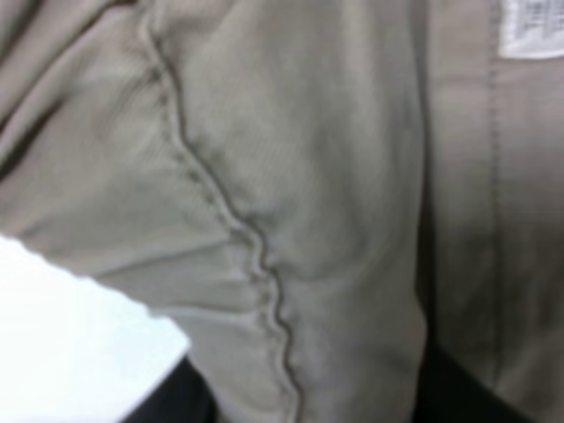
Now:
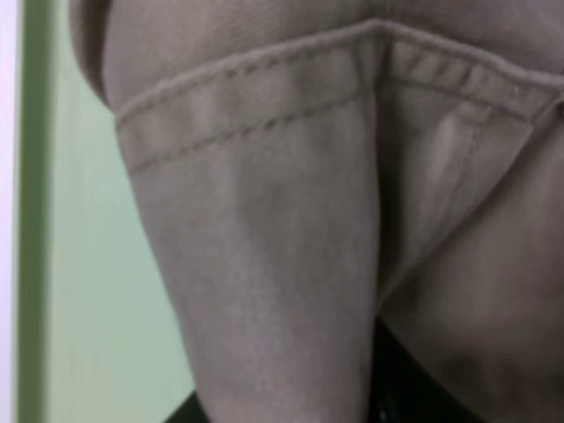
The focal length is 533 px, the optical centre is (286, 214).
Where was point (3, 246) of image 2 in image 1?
out of view
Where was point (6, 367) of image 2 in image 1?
out of view
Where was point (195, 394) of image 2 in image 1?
on the gripper
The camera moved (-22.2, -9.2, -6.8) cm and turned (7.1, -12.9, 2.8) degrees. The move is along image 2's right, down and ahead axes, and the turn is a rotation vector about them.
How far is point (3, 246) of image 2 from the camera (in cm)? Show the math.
Match in image 1: out of view, so can't triangulate
Depth by eye ≈ 21.1 cm
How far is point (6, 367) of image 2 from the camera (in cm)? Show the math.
Match in image 1: out of view, so can't triangulate
Depth by eye ≈ 21.6 cm
